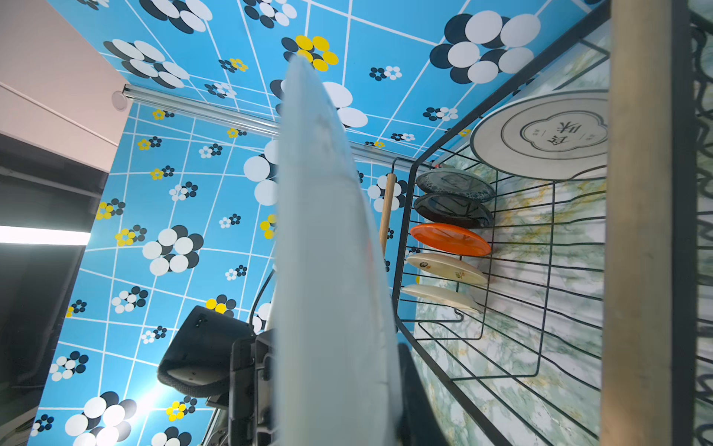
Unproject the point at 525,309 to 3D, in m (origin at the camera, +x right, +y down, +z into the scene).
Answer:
(0.224, 0.132, 0.378)

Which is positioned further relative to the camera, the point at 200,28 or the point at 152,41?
the point at 152,41

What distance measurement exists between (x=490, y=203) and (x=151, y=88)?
0.96 m

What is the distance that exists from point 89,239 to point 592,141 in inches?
43.02

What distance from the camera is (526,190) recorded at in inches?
16.36

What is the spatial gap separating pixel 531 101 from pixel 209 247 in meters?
0.84

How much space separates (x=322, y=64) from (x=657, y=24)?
0.54 meters

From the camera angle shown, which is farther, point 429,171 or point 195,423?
point 429,171

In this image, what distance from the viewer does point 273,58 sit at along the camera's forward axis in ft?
1.76

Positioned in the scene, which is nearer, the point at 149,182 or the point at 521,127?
the point at 521,127

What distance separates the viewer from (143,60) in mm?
611

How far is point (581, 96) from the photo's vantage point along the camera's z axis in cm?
19.4

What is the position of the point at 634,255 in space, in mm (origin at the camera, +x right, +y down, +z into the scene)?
(97, 14, 94)

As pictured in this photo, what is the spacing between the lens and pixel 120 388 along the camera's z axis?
660 mm

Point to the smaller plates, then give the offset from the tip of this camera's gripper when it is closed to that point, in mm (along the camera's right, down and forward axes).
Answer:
[449,240], offset (137, -10, 372)

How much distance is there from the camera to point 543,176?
32.5 centimetres

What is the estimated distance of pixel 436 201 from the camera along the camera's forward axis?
490 mm

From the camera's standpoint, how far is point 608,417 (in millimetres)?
94
